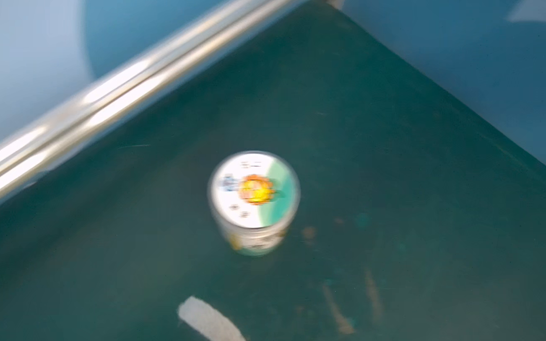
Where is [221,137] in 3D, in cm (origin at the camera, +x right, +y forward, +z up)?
(-7.3, 39.7, 3.9)

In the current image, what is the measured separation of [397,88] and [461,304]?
0.282 meters

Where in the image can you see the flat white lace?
(214, 327)

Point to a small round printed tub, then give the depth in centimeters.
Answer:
[253,200], 26.1 centimeters

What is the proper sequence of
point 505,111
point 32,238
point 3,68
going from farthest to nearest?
point 505,111
point 32,238
point 3,68

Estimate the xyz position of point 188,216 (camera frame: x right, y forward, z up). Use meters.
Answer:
(-0.106, 0.340, -0.055)

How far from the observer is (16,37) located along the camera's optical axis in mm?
269

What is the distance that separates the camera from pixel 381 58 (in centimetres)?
47.9

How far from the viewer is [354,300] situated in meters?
0.308

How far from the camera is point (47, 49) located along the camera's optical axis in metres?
0.293

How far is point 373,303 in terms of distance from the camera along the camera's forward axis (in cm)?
30.7

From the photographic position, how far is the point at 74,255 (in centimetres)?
30.8

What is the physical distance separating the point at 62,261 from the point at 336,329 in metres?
0.326

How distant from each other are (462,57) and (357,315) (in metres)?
0.372

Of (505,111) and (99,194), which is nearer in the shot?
(99,194)

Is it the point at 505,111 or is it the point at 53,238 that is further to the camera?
the point at 505,111

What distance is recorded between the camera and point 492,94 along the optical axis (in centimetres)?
44.4

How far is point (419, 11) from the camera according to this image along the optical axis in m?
0.476

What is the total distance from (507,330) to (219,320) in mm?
355
